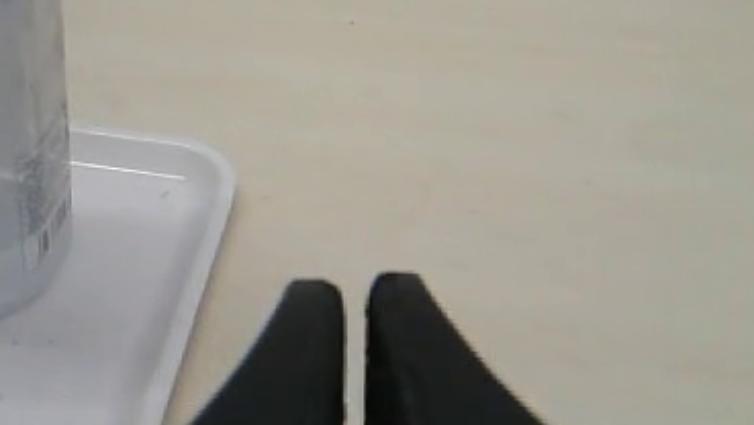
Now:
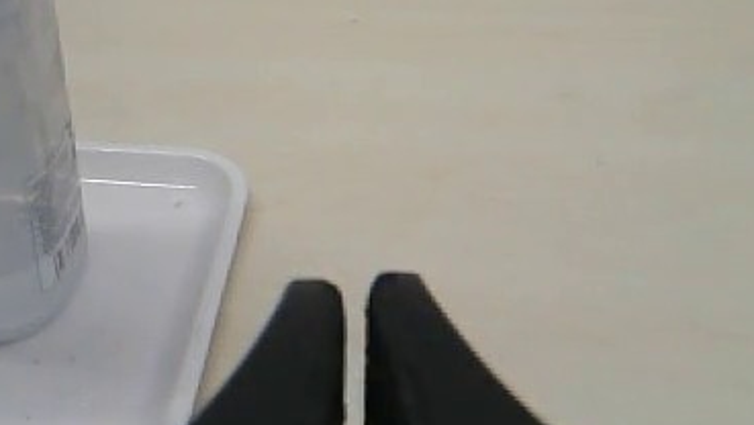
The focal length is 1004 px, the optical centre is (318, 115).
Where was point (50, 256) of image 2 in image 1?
[35, 236]
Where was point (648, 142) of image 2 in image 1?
[637, 166]
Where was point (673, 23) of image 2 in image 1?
[668, 51]
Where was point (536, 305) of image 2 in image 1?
[516, 320]
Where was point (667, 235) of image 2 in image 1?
[649, 261]
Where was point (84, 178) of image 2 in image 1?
[74, 161]
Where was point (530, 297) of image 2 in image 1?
[511, 312]
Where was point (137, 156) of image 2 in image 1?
[128, 142]
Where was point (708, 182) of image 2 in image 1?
[693, 211]
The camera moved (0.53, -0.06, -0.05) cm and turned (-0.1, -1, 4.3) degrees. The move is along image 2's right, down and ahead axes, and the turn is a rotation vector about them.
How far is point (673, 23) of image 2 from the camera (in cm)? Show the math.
Same point in image 1: (668, 51)
Lens distortion: small
Corrected for the turn = (668, 51) rotated by (0.1, 1, -4.3) degrees = (682, 22)
Parallax in x = 682 − 673 = 9 px, too small to triangulate
Estimated depth ≈ 57.8 cm
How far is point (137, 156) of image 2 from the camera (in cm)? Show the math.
Same point in image 1: (128, 142)
Lens distortion: small
Corrected for the turn = (128, 142) rotated by (0.1, 1, -4.3) degrees = (149, 154)
Parallax in x = 149 − 137 = 12 px
Pixels from centre = 149 − 318 = -169 px
Depth = (focal length × move right − pixels from centre × move ahead) / parallax = (1004 × 0.53 − (-169) × (-0.05)) / 12 = (532.12 − 8.45) / 12 = 523.67 / 12 = 43.6 cm
